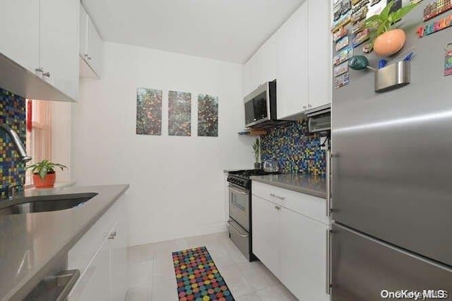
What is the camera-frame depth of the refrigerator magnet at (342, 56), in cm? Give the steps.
Edges: (332, 62), (352, 49)
Actual span across the line of sight ~ 14.3 cm
Span in the image = sqrt((352 - 332)**2 + (62 - 49)**2) = 24 px
Focal length ~ 190 px
Distance from the camera = focal length * actual span / span in the image = 190 * 14.3 / 24 = 113.2 cm
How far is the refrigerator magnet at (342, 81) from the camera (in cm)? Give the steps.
Edges: (333, 84), (349, 77)
Actual span across the line of sight ~ 10.7 cm
Span in the image = sqrt((349 - 333)**2 + (84 - 77)**2) = 17 px
Distance from the camera = focal length * actual span / span in the image = 190 * 10.7 / 17 = 119.6 cm
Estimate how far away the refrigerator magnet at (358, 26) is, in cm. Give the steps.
Edges: (351, 30), (364, 23)
Actual span across the line of sight ~ 7.9 cm
Span in the image = sqrt((364 - 351)**2 + (30 - 23)**2) = 15 px
Distance from the camera = focal length * actual span / span in the image = 190 * 7.9 / 15 = 100.1 cm
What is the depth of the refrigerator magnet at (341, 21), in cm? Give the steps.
Edges: (331, 30), (350, 15)
Actual span across the line of sight ~ 15.0 cm
Span in the image = sqrt((350 - 331)**2 + (30 - 15)**2) = 24 px
Distance from the camera = focal length * actual span / span in the image = 190 * 15.0 / 24 = 118.8 cm
